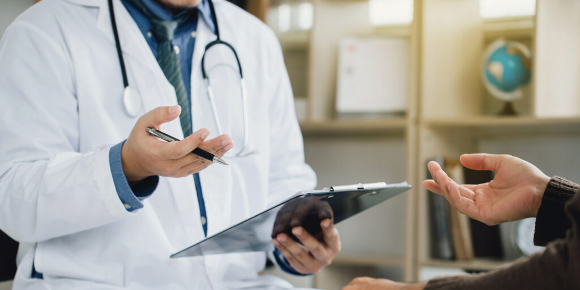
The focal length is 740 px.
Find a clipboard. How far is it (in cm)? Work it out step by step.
Location: (294, 217)
Edges: (170, 257), (405, 182)
Span in the image = √((405 - 170)² + (257 - 182)²) = 247 px
Physical span ≈ 38.5 cm
Distance from the camera = focal length · physical span / span in the image = 740 · 38.5 / 247 = 115.3 cm
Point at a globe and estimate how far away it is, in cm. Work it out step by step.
Location: (506, 69)
Edges: (504, 100), (508, 41)
Span in the image = √((508 - 504)² + (100 - 41)²) = 59 px
Physical span ≈ 15.7 cm
Distance from the camera = focal length · physical span / span in the image = 740 · 15.7 / 59 = 196.9 cm
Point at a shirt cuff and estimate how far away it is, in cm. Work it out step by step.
Location: (123, 186)
Edges: (110, 150), (143, 207)
Span in the image = √((143 - 110)² + (207 - 150)²) = 66 px
Physical span ≈ 9.8 cm
Distance from the camera = focal length · physical span / span in the image = 740 · 9.8 / 66 = 109.9 cm
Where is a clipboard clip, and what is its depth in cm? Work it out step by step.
Location: (356, 187)
Edges: (322, 189), (386, 184)
Span in the image = √((386 - 322)² + (189 - 184)²) = 64 px
Physical span ≈ 9.5 cm
Distance from the camera = focal length · physical span / span in the image = 740 · 9.5 / 64 = 109.8 cm
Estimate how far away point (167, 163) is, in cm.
105.6
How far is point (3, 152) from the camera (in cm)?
115.9
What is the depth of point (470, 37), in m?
2.103
